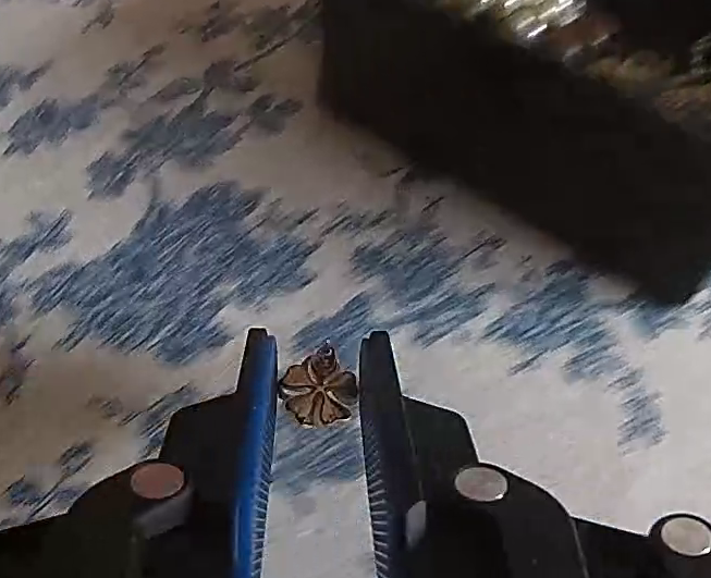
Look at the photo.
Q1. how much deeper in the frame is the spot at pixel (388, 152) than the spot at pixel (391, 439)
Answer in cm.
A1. 10.4 cm.

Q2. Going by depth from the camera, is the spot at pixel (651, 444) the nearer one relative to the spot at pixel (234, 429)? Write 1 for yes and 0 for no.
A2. 0

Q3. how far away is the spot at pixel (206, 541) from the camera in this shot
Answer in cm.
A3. 7.7 cm.

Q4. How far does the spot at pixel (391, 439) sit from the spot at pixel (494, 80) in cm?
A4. 9.7 cm.

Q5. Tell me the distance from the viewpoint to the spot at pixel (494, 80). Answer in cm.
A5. 15.3 cm.

